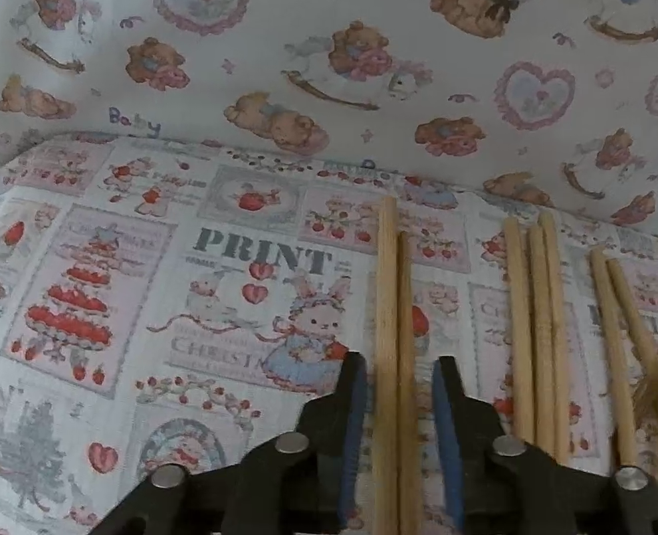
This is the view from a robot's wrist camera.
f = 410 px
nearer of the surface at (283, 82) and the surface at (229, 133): the surface at (283, 82)
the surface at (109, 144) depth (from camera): 7 inches
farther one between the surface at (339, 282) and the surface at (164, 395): the surface at (339, 282)
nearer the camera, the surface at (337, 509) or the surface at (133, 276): the surface at (337, 509)
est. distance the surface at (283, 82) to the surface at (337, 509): 6 inches
